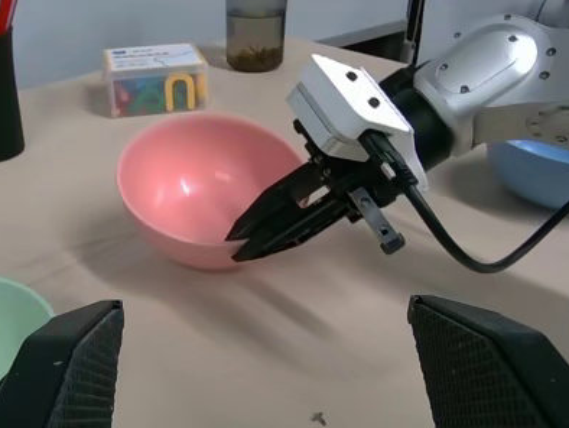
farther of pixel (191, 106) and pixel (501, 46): pixel (191, 106)
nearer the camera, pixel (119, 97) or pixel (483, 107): pixel (483, 107)
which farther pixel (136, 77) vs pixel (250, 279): pixel (136, 77)
